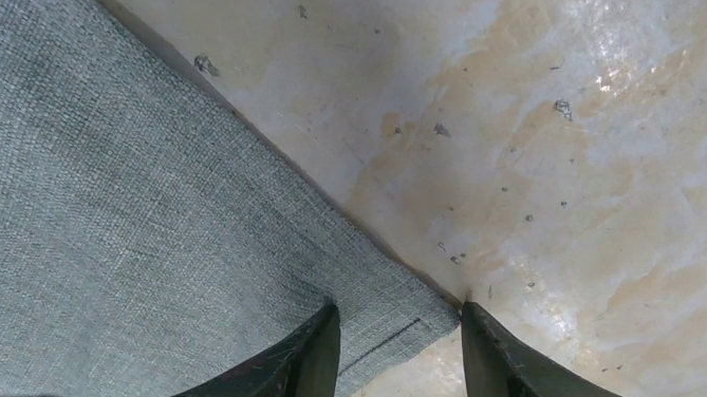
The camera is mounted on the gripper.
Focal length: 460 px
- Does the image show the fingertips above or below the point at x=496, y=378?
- In the image, the fingertips are above the point at x=496, y=378.
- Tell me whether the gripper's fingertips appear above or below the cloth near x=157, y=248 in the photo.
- The gripper's fingertips appear below the cloth near x=157, y=248 in the photo.
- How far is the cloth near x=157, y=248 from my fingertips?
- 7.5 cm, roughly.
